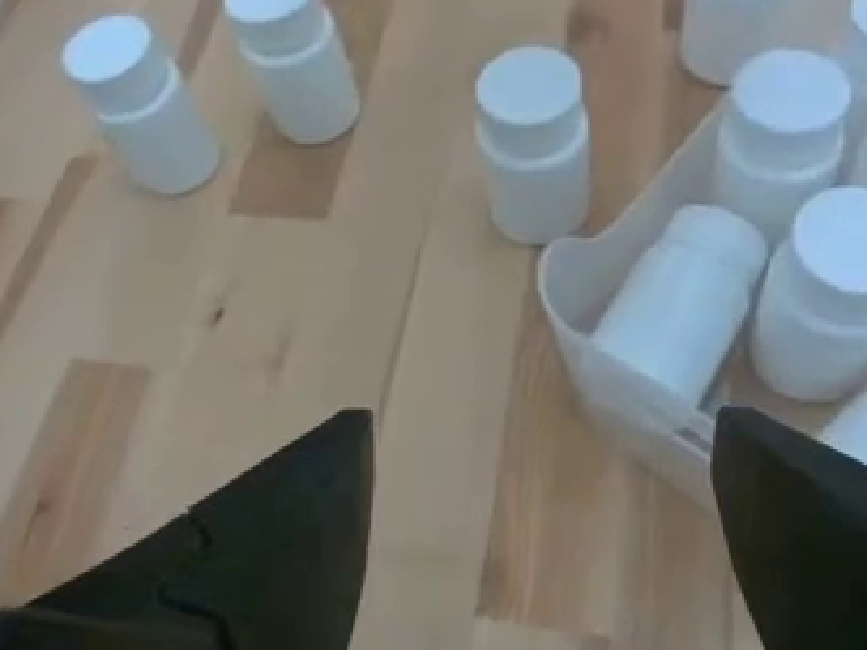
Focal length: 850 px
### from the fingertips, is the white cap at (116, 63) under 20 in away
yes

